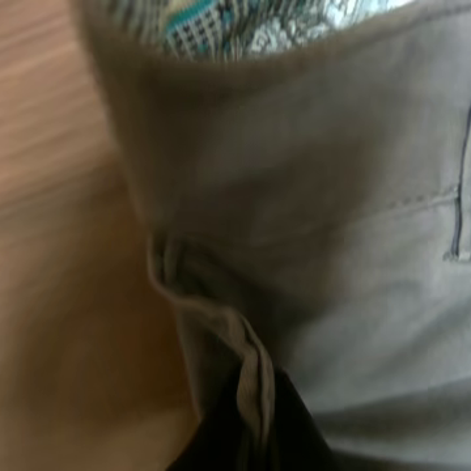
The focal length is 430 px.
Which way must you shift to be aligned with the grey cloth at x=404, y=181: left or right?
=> Right.
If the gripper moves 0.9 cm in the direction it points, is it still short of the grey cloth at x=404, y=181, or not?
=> Yep.
